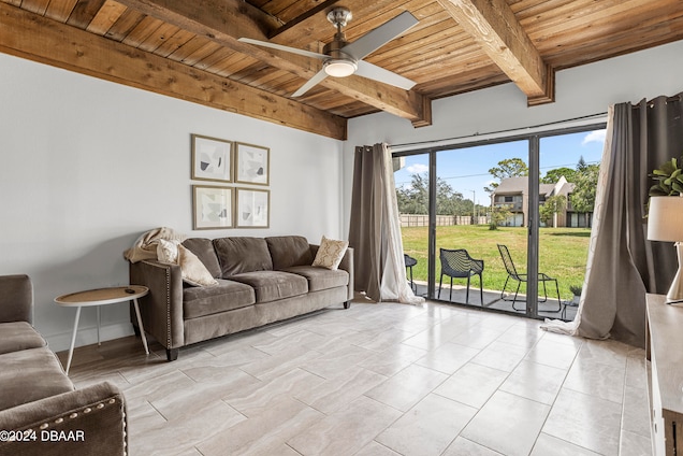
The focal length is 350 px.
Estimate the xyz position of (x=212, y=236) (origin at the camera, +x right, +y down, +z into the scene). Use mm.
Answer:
(-1439, 89, 3930)

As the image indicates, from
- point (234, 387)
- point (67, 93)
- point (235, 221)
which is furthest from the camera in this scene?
point (235, 221)

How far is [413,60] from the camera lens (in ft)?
11.4

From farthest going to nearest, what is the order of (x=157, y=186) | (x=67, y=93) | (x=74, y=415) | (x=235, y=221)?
(x=235, y=221) → (x=157, y=186) → (x=67, y=93) → (x=74, y=415)

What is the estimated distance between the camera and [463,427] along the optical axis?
6.19 feet

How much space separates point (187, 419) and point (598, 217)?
144 inches

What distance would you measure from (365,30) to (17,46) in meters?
2.64

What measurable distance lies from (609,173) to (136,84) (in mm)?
4393

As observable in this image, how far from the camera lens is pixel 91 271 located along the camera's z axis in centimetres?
308

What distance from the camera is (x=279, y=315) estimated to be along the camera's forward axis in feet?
11.4

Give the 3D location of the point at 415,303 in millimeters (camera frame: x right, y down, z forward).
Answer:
(947, 975, 4552)

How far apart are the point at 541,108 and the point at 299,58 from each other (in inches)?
101

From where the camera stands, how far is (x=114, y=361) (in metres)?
2.70

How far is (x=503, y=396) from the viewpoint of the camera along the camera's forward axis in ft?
7.25

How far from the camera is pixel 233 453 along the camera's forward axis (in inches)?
66.1

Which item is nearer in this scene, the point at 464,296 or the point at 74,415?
the point at 74,415

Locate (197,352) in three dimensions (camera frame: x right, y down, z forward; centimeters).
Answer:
(-119, 102, 291)

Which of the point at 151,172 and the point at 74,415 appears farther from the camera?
the point at 151,172

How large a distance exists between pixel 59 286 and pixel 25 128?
127 centimetres

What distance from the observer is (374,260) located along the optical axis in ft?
15.9

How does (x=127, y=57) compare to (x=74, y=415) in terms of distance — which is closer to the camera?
(x=74, y=415)

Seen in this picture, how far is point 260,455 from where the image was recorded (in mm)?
1667

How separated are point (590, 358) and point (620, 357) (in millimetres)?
249
